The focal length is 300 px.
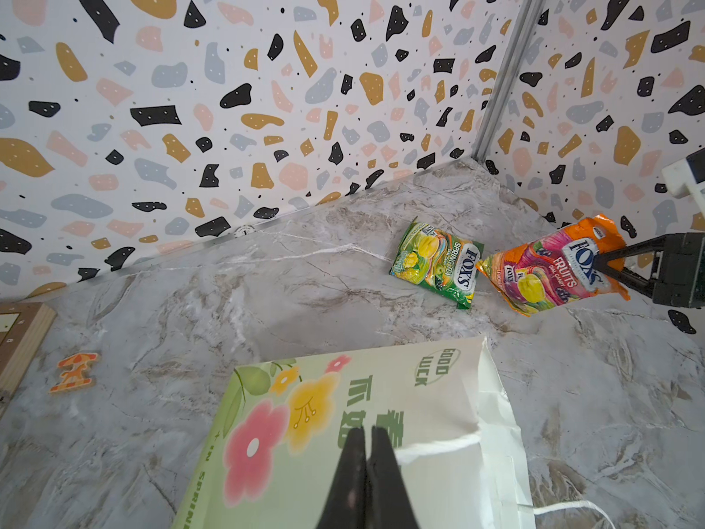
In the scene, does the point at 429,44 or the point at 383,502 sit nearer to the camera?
the point at 383,502

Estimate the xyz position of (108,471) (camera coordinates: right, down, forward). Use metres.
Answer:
(-0.277, 0.220, 0.346)

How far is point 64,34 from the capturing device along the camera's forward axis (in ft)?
1.145

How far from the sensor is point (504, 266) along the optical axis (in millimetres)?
421

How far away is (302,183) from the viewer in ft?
2.008

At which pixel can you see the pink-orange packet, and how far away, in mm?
(545,270), 373 mm

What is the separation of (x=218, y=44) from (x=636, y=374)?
2.424ft

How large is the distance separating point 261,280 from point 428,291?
28.4 centimetres

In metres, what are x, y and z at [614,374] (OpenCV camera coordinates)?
(0.398, 0.155, 0.413)

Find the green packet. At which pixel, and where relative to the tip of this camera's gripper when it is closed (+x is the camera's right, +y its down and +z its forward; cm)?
[435, 268], offset (13.5, -4.8, 39.6)

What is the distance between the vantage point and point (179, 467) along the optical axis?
34.7cm

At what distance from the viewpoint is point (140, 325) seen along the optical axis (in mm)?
458

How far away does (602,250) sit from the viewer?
33.4cm

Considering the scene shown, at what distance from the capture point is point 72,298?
486mm

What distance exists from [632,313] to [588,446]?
26.1 cm

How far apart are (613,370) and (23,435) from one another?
791 mm

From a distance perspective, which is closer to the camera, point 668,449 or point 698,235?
point 698,235

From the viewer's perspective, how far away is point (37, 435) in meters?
0.369

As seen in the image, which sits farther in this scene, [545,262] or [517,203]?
[517,203]
